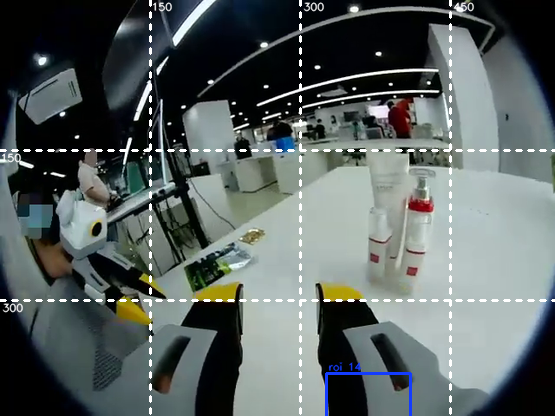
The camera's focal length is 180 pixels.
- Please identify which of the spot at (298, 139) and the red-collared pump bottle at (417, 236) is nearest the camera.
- Going with the red-collared pump bottle at (417, 236).
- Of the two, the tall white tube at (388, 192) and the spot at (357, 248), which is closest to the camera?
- The tall white tube at (388, 192) is closest.
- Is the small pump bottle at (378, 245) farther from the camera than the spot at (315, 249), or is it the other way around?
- The farther one is the spot at (315, 249).
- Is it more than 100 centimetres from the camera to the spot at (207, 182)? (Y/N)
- Y
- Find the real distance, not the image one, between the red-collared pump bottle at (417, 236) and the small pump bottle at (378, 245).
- I'd say 5.9 centimetres.
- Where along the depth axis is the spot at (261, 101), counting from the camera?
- It's 514.1 centimetres away.
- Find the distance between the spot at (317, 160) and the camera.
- Approximately 267.3 centimetres.
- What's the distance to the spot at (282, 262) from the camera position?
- Around 34.9 centimetres.
